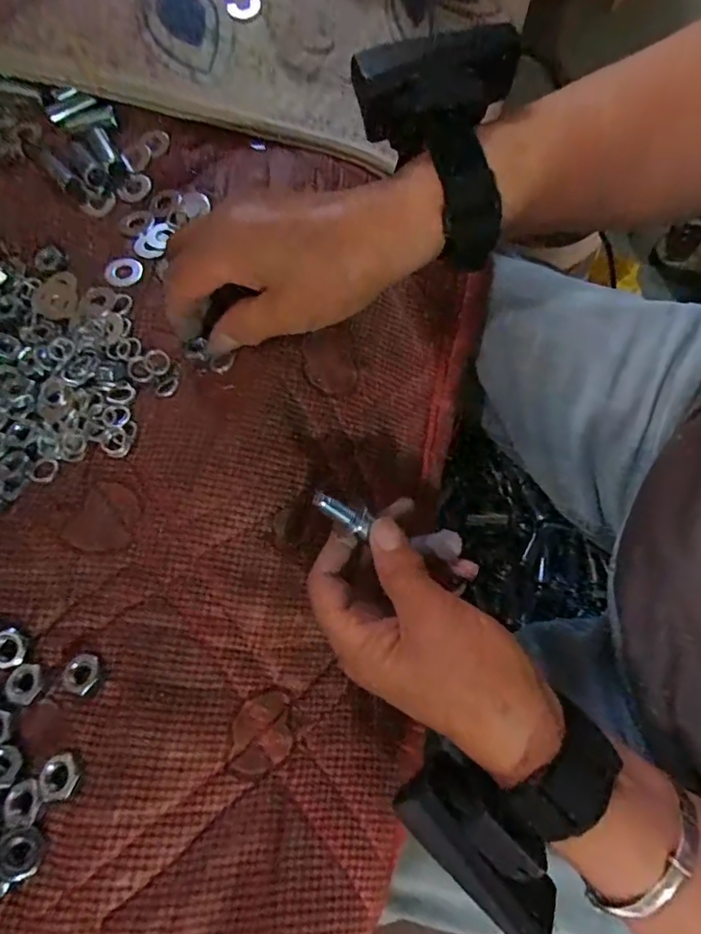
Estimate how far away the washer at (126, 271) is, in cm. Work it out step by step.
Edge pixels: (104, 273), (143, 273)
Physical size ≈ 2.2 cm
Size in pixels = 143 - 104 = 39 px
Focal length ≈ 540 px
Depth = focal length × physical size / size in pixels = 540 × 2.2 / 39 = 30.5 cm
